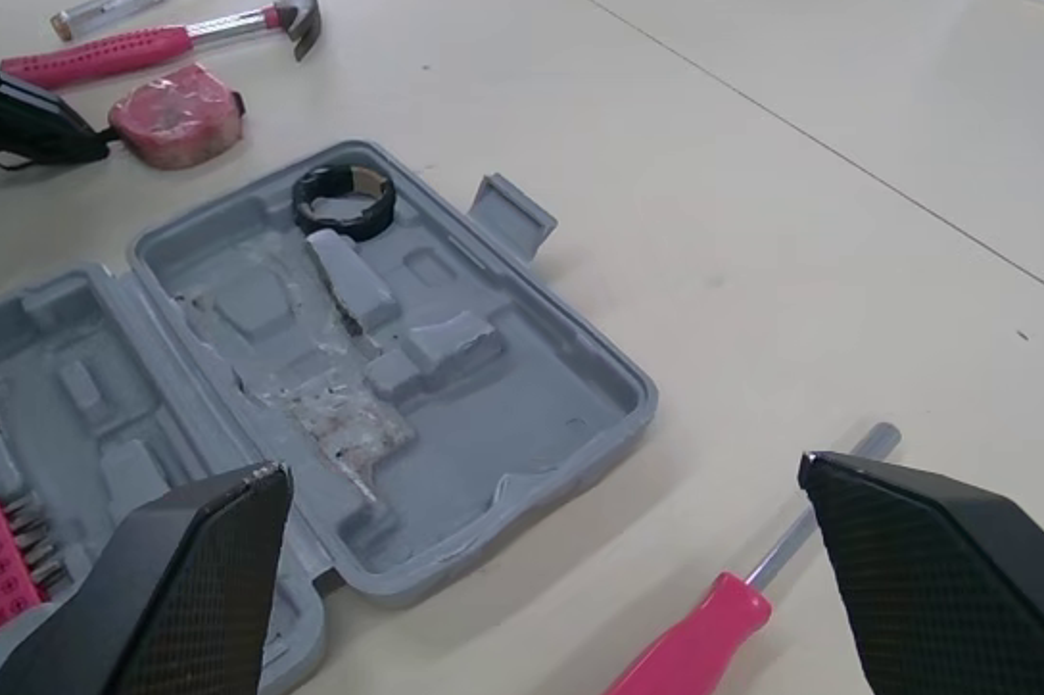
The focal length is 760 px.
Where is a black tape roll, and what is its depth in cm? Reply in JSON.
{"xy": [327, 179], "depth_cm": 33.3}
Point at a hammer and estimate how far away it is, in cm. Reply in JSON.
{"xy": [131, 52], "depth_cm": 41.6}
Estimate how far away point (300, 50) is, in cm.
42.6
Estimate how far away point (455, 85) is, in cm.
40.5
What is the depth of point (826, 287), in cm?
30.4
